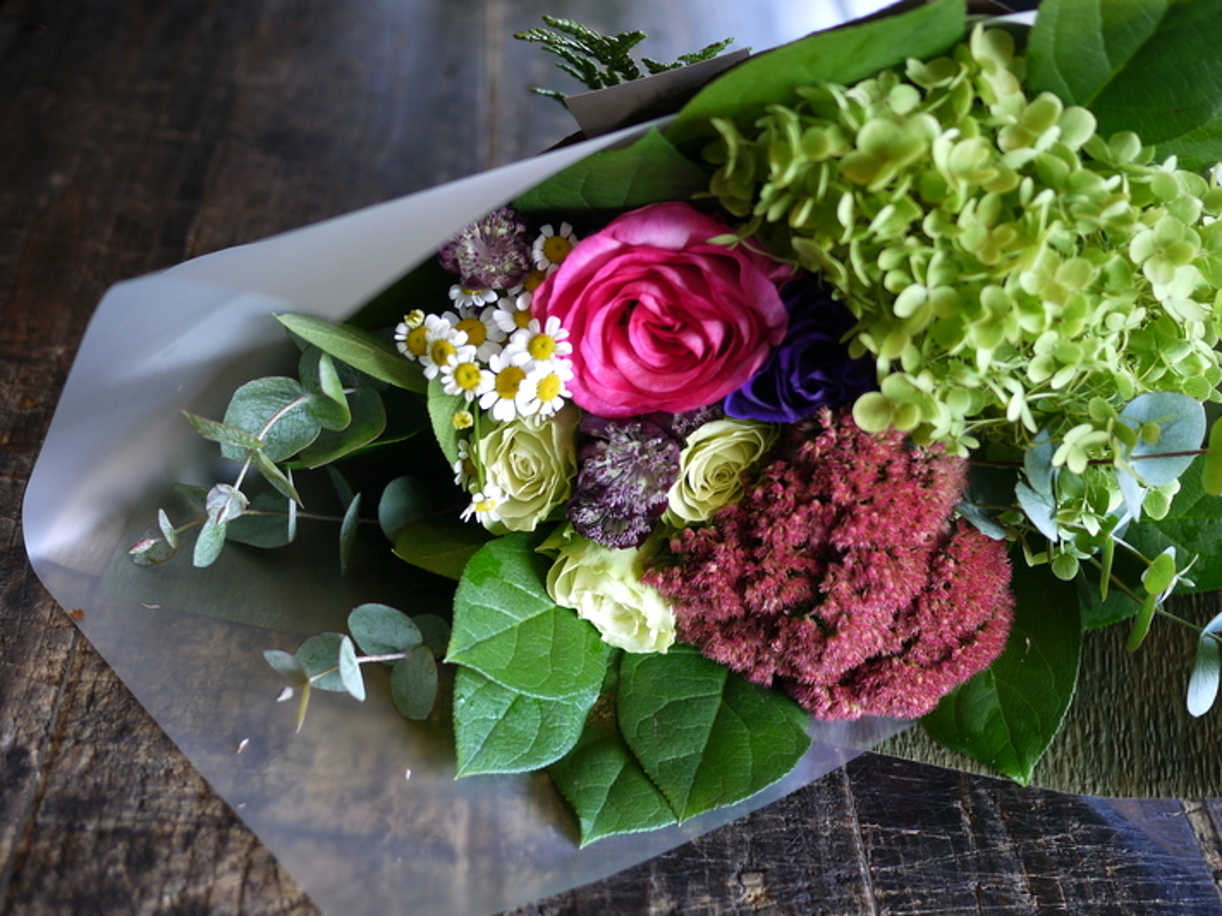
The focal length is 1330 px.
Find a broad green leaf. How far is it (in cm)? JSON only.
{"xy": [518, 664], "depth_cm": 39.5}
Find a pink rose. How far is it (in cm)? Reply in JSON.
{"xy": [662, 313], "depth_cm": 37.3}
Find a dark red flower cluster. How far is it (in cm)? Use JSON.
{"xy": [844, 576], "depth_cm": 38.1}
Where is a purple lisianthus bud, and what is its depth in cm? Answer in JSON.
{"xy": [805, 363], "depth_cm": 38.0}
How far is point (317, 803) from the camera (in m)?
0.386
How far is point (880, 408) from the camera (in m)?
0.361
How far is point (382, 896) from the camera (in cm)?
37.2
